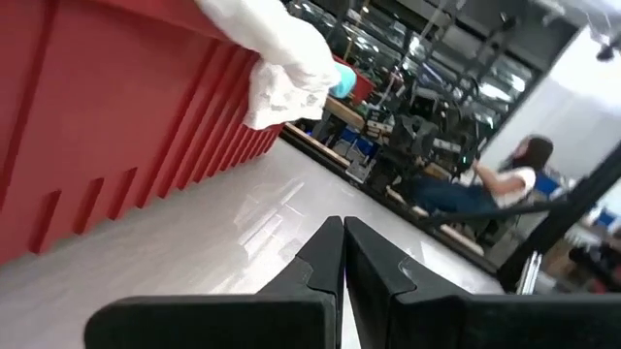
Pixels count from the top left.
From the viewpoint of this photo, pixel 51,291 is 21.7 centimetres away.
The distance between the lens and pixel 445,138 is 57.8 centimetres.
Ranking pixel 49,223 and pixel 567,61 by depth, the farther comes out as pixel 567,61.
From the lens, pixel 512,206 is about 75.4 centimetres away.
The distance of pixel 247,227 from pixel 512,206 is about 66.7 centimetres.
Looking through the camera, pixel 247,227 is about 40.2 centimetres away.
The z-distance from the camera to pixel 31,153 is 16.5 centimetres.
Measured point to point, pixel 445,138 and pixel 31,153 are 57.5 centimetres apart.
